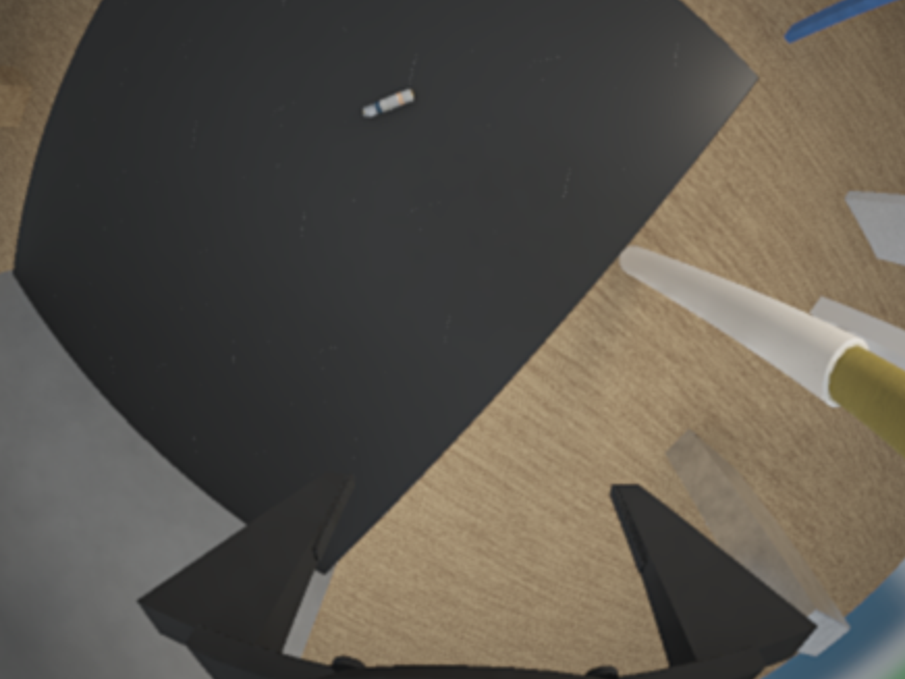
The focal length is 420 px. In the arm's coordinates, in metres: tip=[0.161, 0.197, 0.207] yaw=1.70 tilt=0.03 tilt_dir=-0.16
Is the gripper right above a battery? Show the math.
Battery: at (389, 102)
Where the gripper would land: (491, 292)
Gap right in the picture ≈ -0.092 m
Gap up in the picture ≈ 0.166 m
Picture right, in the arm's axes = (cos(yaw), sin(yaw)) = (cos(1.70), sin(1.70)) = (-0.129, 0.992)
Picture up, in the arm's axes = (-sin(yaw), cos(yaw)) = (-0.992, -0.129)
Move = gap right × picture right + gap up × picture up = -0.092 × (-0.129, 0.992) + 0.166 × (-0.992, -0.129) = (-0.153, -0.113) m
New position = tip + move = (0.161, 0.197) + (-0.153, -0.113) = (0.008, 0.084) m
Length of the move = √((-0.153)² + (-0.113)²) = 0.190 m
Lined up (within 0.02 m)? 0.190 ≥ 0.02, so no
